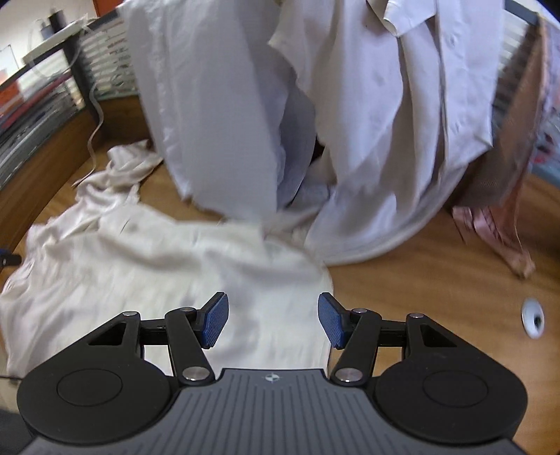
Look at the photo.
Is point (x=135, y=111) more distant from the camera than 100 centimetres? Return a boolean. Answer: False
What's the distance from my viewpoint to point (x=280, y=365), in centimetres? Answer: 26.4 centimetres or so.
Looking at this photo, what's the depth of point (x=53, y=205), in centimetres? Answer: Around 48.7 centimetres.
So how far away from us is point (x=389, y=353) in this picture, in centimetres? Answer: Depth: 25.8 centimetres.
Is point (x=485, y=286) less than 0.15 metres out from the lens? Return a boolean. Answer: False
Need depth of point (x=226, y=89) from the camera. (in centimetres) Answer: 25.9 centimetres.
